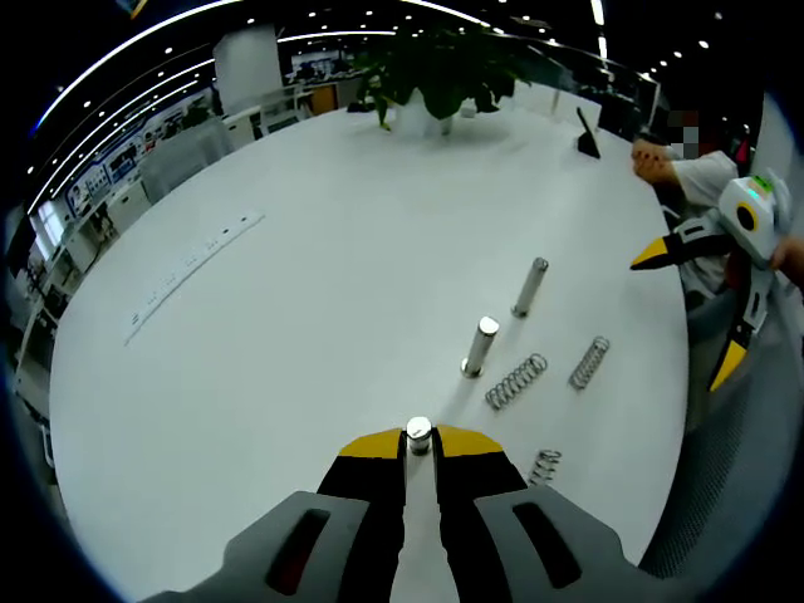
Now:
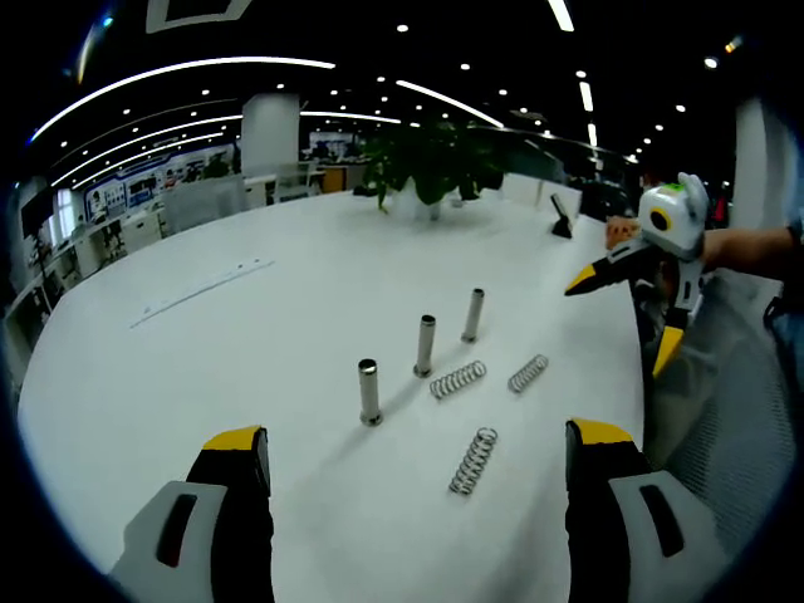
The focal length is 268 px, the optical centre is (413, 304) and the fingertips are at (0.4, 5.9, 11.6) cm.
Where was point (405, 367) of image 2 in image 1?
[447, 363]
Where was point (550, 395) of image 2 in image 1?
[615, 390]
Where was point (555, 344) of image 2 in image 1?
[613, 318]
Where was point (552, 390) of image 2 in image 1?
[615, 382]
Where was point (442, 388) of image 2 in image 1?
[500, 397]
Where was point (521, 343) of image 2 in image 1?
[578, 318]
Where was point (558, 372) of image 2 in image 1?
[619, 357]
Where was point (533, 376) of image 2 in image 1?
[594, 365]
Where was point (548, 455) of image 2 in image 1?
[617, 475]
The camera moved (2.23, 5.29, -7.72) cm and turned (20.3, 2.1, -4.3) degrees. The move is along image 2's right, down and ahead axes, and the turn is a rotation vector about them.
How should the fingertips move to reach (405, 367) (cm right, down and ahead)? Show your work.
Match in image 1: (447, 363)
Lens distortion: small
With the camera's turn undone = (447, 363) rotated by (-20.3, -2.1, 4.3) degrees = (432, 478)
Shift in y = 478 − 367 = 111 px
Pixels from centre = 478 − 304 = 174 px
Depth = (focal length × move down − pixels from centre × move ahead) / shift = (268 × 5.29 − 174 × (-7.72)) / 111 = (1417.72 − (-1343.28)) / 111 = 2761 / 111 = 24.9 cm
Right of the camera ≈ -0.8 cm
Down from the camera ≈ 6.0 cm
From the fingertips = (right, down, depth) − fingertips = (-0.8, 6.0, 24.9) − (0.4, 5.9, 11.6) = (-1.2, 0.1, 13.3) cm
Between the fingers? no
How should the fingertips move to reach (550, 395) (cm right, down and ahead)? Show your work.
Match in image 1: (615, 390)
Lens distortion: too large to triangulate
Depth ≈ 21.7 cm
Right of the camera ≈ 12.9 cm
Down from the camera ≈ 8.5 cm
From the fingertips = (right, down, depth) − fingertips = (12.9, 8.5, 21.7) − (0.4, 5.9, 11.6) = (12.5, 2.6, 10.1) cm
Between the fingers? no
